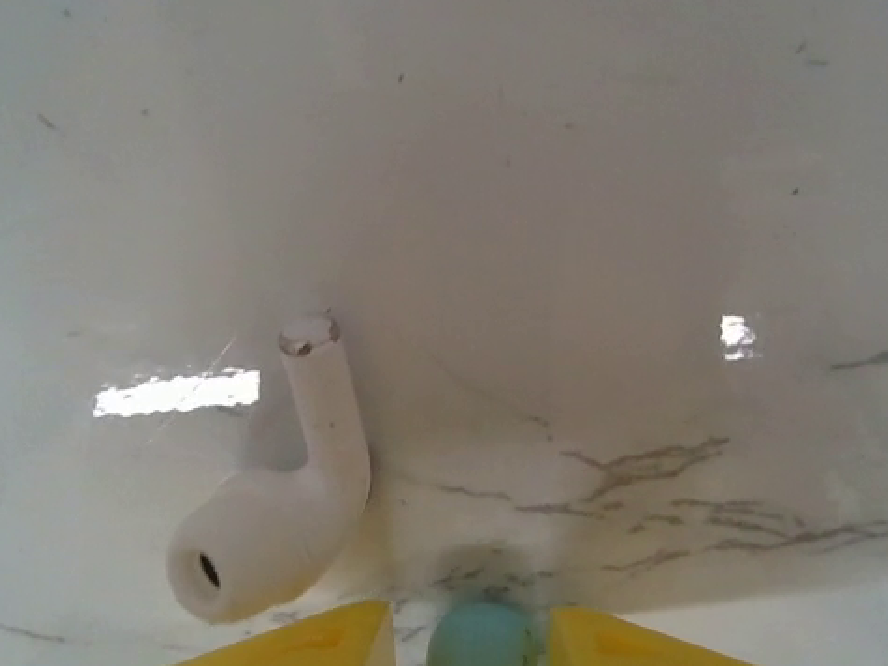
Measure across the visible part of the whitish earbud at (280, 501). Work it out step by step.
Real span ≈ 2.7 cm
Opposite edges: (216, 622), (348, 375)
Apparent span = sqrt((348 - 216)^2 + (622 - 375)^2) = 280 px
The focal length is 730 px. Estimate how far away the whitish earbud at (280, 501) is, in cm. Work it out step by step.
Distance = focal length * real span / apparent span = 730 * 2.7 / 280 = 7.0 cm
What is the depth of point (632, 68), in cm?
6.2
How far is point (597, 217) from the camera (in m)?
0.07
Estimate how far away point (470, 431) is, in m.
0.08
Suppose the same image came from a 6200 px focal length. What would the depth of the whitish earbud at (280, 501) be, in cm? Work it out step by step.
Distance = focal length * real span / apparent span = 6200 * 2.7 / 280 = 59.8 cm
